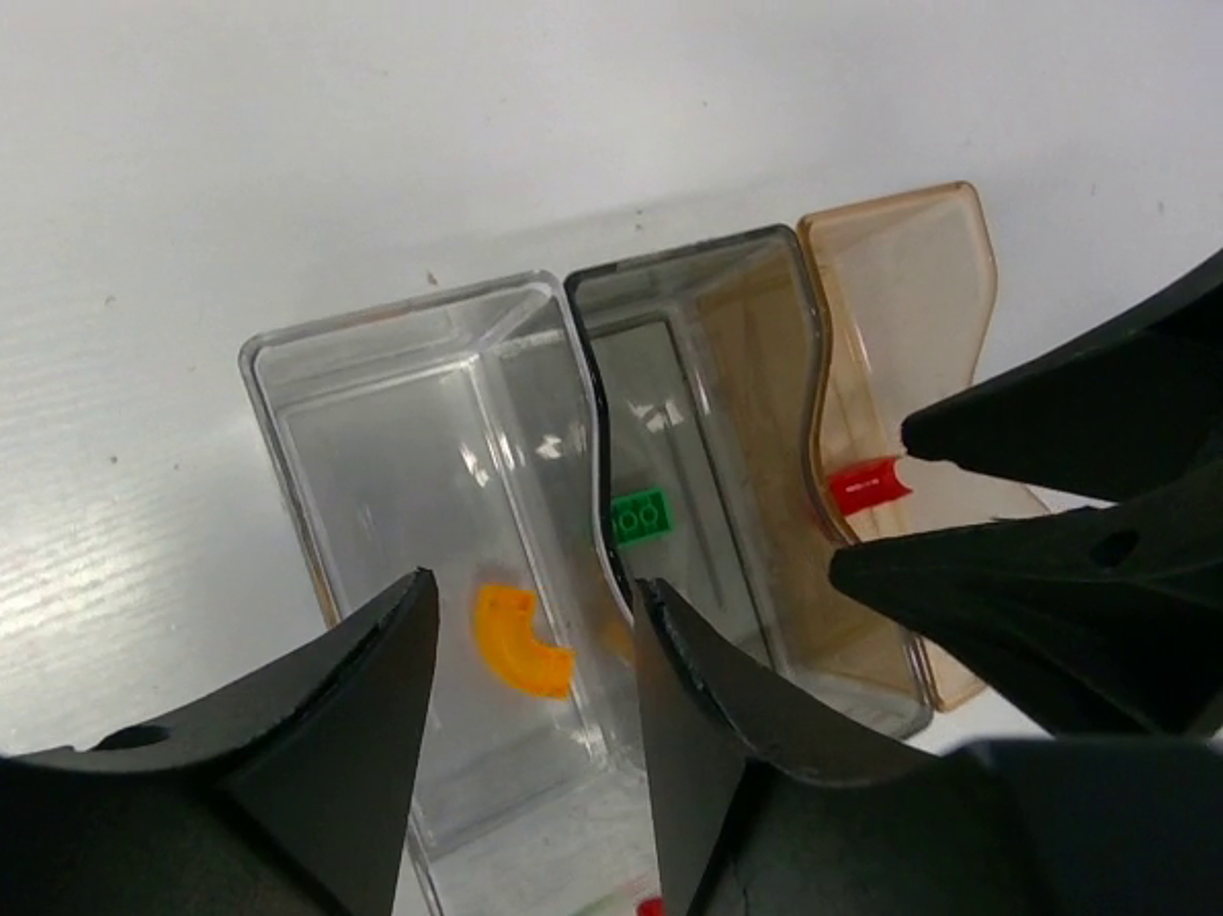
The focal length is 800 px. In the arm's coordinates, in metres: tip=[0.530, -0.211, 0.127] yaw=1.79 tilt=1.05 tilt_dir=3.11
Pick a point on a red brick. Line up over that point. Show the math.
Red brick: pixel (865, 486)
Spot straight below the gripper: (410, 590)
Gap right in the picture ≈ 0.170 m
Gap up in the picture ≈ 0.041 m
Picture right, in the arm's axes = (cos(yaw), sin(yaw)) = (cos(1.79), sin(1.79)) = (-0.217, 0.976)
Picture up, in the arm's axes = (-sin(yaw), cos(yaw)) = (-0.976, -0.217)
Move = gap right · picture right + gap up · picture up = 0.170 · (-0.217, 0.976) + 0.041 · (-0.976, -0.217) = (-0.077, 0.157) m
Goal = tip + move = (0.530, -0.211) + (-0.077, 0.157) = (0.453, -0.054) m
Distance to move = √((-0.077)² + 0.157²) = 0.175 m
Lined up to begin with (within 0.02 m)? 0.175 ≥ 0.02, so no
